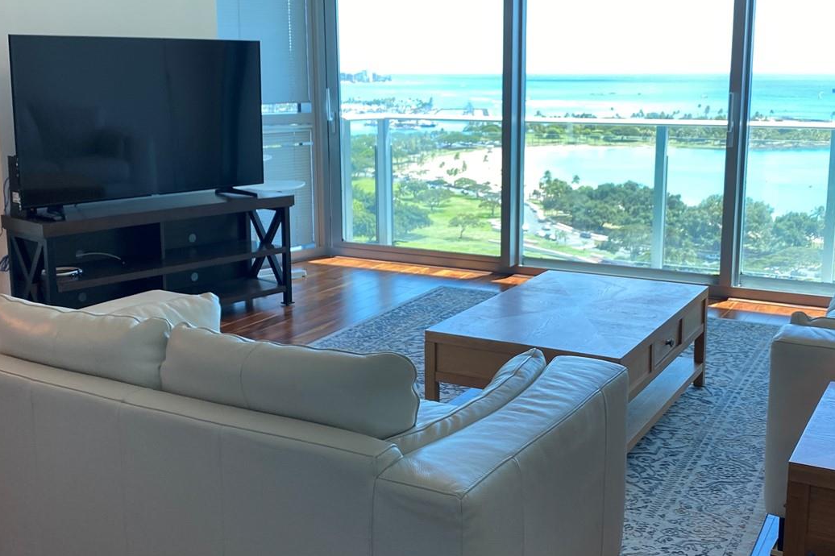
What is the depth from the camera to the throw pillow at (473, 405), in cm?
204.7
